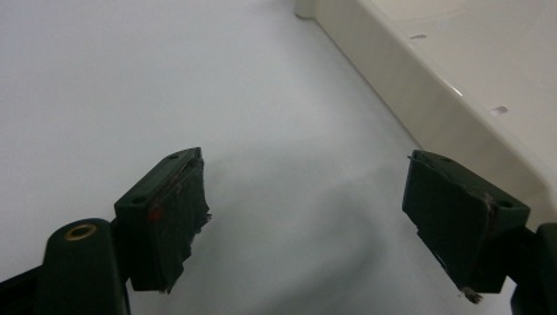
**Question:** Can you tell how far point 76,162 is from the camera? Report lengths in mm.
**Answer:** 127 millimetres.

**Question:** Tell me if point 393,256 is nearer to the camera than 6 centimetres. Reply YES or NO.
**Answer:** NO.

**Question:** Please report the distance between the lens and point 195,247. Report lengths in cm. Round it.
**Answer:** 11 centimetres.

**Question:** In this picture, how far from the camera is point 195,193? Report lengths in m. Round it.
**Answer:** 0.09 metres.

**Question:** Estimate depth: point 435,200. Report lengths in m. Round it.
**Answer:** 0.08 metres.

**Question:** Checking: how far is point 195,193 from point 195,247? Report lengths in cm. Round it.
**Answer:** 3 centimetres.

